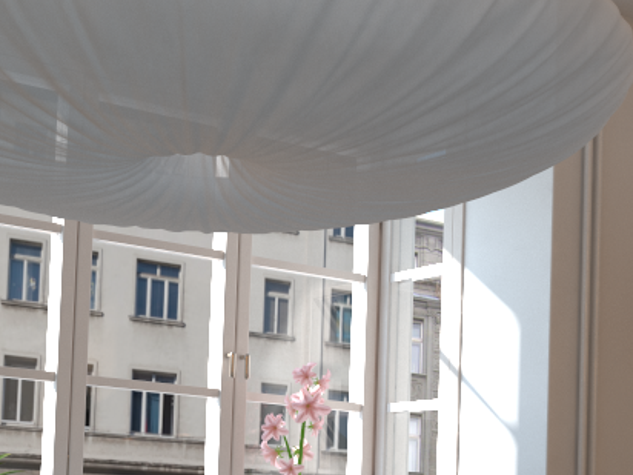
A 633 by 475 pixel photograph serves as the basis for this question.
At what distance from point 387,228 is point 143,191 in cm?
322

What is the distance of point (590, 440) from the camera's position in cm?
488

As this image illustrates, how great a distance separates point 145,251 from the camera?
180ft

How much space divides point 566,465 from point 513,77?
3003mm

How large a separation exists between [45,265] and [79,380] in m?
50.7

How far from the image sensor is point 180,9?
183 centimetres

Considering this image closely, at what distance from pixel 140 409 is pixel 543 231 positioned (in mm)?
49571

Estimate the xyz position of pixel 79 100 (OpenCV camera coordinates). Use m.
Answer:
(-0.35, -0.20, 2.01)

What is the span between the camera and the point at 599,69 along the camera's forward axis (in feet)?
7.13

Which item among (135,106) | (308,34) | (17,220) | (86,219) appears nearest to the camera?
(308,34)

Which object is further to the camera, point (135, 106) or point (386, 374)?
point (386, 374)

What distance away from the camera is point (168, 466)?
52990 mm

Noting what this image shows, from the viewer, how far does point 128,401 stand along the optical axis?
5350cm

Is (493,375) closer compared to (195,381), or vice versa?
(493,375)

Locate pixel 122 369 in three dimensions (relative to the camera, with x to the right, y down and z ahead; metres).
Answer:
(-7.74, 5.20, 53.79)

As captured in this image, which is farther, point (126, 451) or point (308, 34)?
point (126, 451)

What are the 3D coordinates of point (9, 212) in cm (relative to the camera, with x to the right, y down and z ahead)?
(-1233, -103, 5471)

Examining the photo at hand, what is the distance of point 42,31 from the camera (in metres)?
1.87

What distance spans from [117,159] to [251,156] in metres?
0.23

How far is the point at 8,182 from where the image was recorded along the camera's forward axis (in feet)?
7.94

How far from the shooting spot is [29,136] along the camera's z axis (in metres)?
2.15

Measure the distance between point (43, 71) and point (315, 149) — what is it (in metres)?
0.47

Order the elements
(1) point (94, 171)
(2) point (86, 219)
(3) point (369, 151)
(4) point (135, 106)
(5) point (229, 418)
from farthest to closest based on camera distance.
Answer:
(5) point (229, 418) → (2) point (86, 219) → (1) point (94, 171) → (3) point (369, 151) → (4) point (135, 106)
